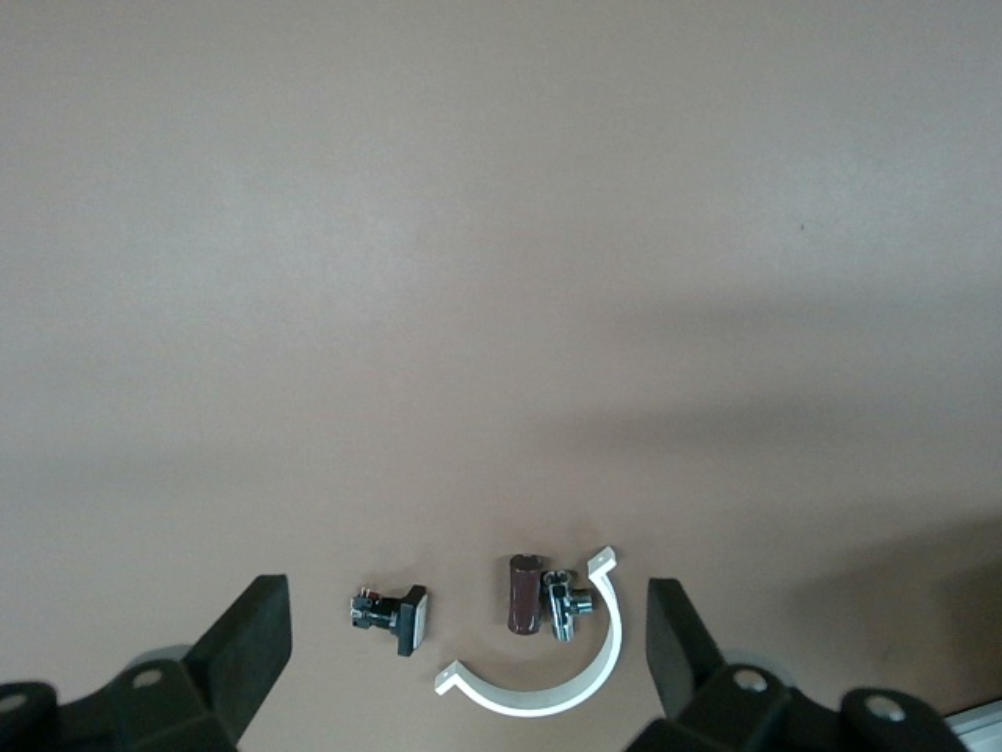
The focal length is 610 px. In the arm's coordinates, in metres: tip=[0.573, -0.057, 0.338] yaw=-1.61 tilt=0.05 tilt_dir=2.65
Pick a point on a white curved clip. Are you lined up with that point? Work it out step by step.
White curved clip: pixel (537, 704)
Spot straight below the gripper: (503, 402)
Gap right in the picture ≈ 0.024 m
Gap up in the picture ≈ -0.271 m
Picture right, in the arm's axes = (cos(yaw), sin(yaw)) = (cos(-1.61), sin(-1.61)) = (-0.039, -0.999)
Picture up, in the arm's axes = (-sin(yaw), cos(yaw)) = (0.999, -0.039)
Move = gap right × picture right + gap up × picture up = 0.024 × (-0.039, -0.999) + (-0.271) × (0.999, -0.039) = (-0.272, -0.013) m
Target = tip + move = (0.573, -0.057) + (-0.272, -0.013) = (0.301, -0.070) m
Length of the move = √((-0.272)² + (-0.013)²) = 0.272 m
Lined up (within 0.02 m)? 0.272 ≥ 0.02, so no
